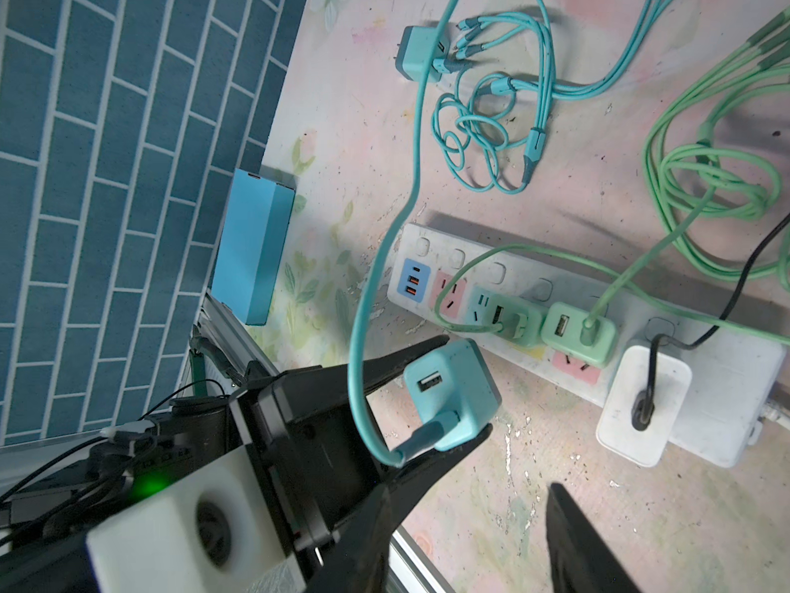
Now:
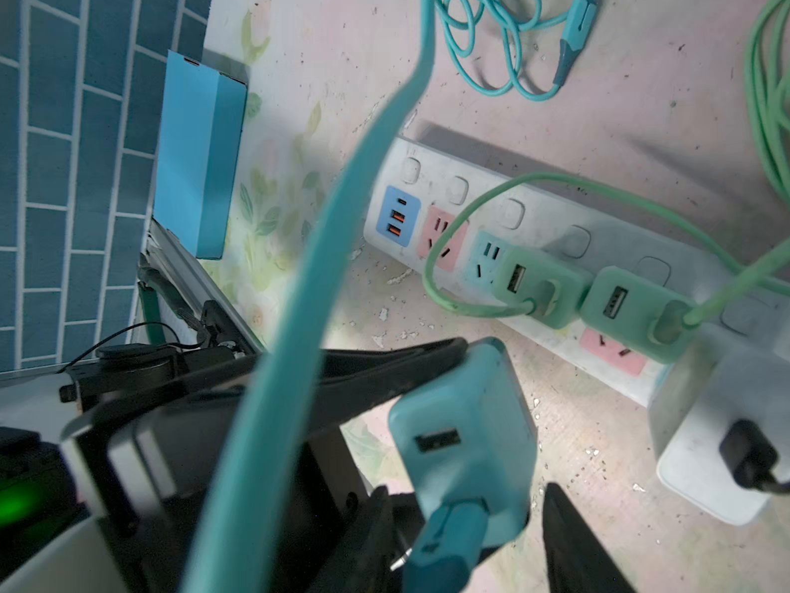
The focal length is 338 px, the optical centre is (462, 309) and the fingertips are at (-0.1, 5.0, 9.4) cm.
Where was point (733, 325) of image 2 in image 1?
[650, 338]
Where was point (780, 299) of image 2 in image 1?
[679, 318]
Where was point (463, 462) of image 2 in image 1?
[444, 392]
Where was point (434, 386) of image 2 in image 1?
[428, 354]
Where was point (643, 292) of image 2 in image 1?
[579, 316]
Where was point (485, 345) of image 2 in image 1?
[461, 339]
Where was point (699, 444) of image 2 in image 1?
[619, 412]
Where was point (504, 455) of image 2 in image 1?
[468, 390]
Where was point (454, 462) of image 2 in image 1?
[439, 392]
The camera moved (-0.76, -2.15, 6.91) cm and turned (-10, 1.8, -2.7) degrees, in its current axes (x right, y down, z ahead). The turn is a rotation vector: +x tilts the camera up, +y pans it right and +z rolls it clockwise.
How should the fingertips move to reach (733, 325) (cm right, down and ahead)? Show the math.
Match in image 1: (650, 338)
Lens distortion: small
Corrected for the turn = (650, 338) rotated by (10, -1.8, 2.7) degrees = (636, 287)
Disparity in x = 636 - 733 = -97 px
Pixels from centre = 636 - 462 = 174 px
Depth = (focal length * move right - pixels from centre * move ahead) / disparity = (338 * (-0.76) - 174 * 6.91) / (-97) = (-256.88 - 1202.34) / (-97) = -1459.22 / (-97) = 15.0 cm
Right of the camera = (x - centre x) * depth / focal length = (733 - 462) * 15.0 / 338 = 12.0 cm
Down from the camera = (y - centre y) * depth / focal length = (325 - 309) * 15.0 / 338 = 0.7 cm
Offset = (right, down, depth) - fingertips = (12.0, 0.7, 15.0) - (-0.1, 5.0, 9.4) = (12.1, -4.3, 5.6) cm
If I closed now, would that point be between the fingertips? no
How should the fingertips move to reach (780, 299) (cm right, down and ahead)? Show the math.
Match in image 1: (679, 318)
Lens distortion: small
Corrected for the turn = (679, 318) rotated by (10, -1.8, 2.7) degrees = (667, 269)
Disparity in x = 667 - 780 = -113 px
Pixels from centre = 667 - 462 = 205 px
Depth = (focal length * move right - pixels from centre * move ahead) / disparity = (338 * (-0.76) - 205 * 6.91) / (-113) = (-256.88 - 1416.55) / (-113) = -1673.43 / (-113) = 14.8 cm
Right of the camera = (x - centre x) * depth / focal length = (780 - 462) * 14.8 / 338 = 13.9 cm
Down from the camera = (y - centre y) * depth / focal length = (299 - 309) * 14.8 / 338 = -0.4 cm
Offset = (right, down, depth) - fingertips = (13.9, -0.4, 14.8) - (-0.1, 5.0, 9.4) = (14.0, -5.4, 5.4) cm
If I closed now, would that point be between the fingertips? no
